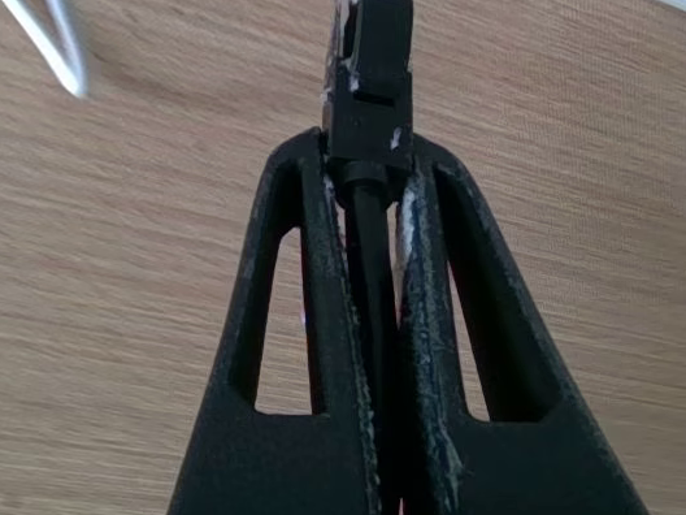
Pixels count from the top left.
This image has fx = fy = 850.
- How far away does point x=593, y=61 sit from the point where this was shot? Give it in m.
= 0.211
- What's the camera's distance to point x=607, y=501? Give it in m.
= 0.078
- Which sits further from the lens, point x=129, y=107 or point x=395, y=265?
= point x=129, y=107
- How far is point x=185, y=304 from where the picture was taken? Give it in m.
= 0.161
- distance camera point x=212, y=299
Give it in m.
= 0.165
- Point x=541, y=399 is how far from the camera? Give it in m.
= 0.087
